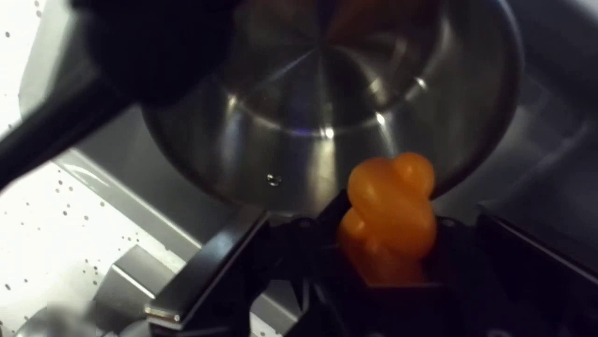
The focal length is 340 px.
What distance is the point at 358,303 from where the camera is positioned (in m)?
0.08

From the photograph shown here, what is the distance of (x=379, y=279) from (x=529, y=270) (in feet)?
0.16

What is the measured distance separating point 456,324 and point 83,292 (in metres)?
0.22

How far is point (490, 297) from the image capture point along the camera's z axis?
80 mm

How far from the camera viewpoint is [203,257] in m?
0.10

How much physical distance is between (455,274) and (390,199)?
0.03m

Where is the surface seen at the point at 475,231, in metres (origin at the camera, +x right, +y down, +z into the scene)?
(0.062, 0.022, 0.121)

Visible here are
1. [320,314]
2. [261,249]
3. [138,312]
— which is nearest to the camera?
[320,314]

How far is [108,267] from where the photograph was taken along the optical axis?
199 millimetres

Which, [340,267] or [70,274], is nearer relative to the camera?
[340,267]

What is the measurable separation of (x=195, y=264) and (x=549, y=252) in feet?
0.34

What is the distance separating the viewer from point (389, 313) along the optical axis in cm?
7.6

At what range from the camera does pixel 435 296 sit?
0.09 meters

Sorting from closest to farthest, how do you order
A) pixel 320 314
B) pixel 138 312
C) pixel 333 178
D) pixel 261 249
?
pixel 320 314, pixel 261 249, pixel 333 178, pixel 138 312

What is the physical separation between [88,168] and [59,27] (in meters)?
0.07

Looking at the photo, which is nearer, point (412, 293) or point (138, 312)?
point (412, 293)

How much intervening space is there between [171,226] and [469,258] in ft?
0.45

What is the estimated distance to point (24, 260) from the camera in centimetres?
21.5

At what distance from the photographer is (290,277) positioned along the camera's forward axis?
0.406ft

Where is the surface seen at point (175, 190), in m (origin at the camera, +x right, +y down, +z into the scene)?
(-0.062, 0.011, 0.172)

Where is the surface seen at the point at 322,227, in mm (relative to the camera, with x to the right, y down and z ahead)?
(9, 21, 124)

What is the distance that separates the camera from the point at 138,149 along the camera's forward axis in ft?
0.56

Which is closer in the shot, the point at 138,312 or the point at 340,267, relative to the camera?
the point at 340,267
